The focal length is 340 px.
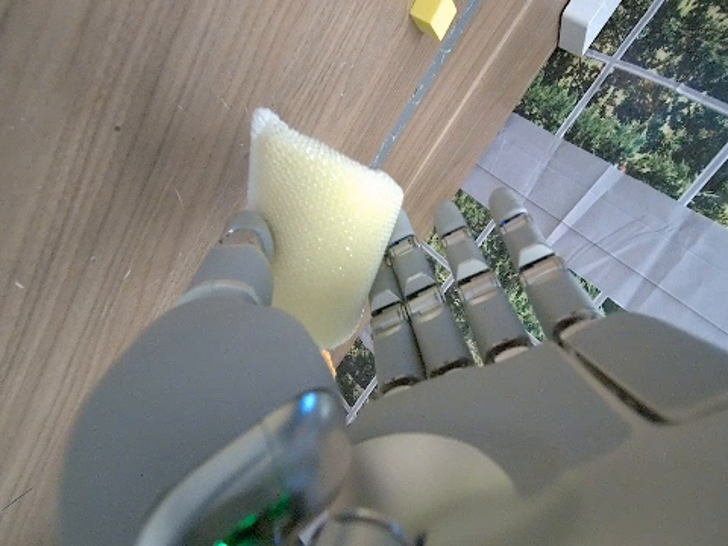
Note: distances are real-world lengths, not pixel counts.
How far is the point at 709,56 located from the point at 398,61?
477 millimetres

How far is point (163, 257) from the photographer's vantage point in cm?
26.8

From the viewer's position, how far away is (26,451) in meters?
0.287

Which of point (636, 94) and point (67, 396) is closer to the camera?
point (67, 396)

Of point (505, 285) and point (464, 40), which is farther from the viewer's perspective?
point (505, 285)

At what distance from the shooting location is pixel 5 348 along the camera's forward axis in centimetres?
23.0

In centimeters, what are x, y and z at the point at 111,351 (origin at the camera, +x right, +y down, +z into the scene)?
(-19.9, 5.8, 28.6)

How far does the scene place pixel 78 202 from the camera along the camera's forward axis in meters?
0.210

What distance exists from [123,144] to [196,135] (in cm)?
4.0

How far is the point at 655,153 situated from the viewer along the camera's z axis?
0.456 metres

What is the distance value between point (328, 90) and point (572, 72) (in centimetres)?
47.5

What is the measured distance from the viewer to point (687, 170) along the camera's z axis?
43.3 centimetres

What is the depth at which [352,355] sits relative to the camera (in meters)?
0.678

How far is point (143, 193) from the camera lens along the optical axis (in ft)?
0.757

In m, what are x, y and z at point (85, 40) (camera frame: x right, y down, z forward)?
(-0.129, -0.100, 0.173)

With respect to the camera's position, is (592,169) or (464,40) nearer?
(464,40)

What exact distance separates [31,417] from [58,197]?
173mm
